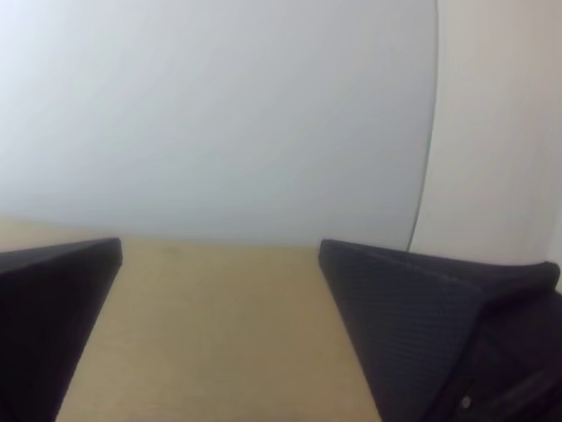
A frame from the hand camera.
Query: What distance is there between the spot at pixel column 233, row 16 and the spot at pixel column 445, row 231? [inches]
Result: 32.1
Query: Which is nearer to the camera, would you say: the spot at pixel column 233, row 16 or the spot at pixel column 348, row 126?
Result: spot at pixel column 233, row 16
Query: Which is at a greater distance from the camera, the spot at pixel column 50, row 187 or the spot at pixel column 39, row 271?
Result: spot at pixel column 50, row 187
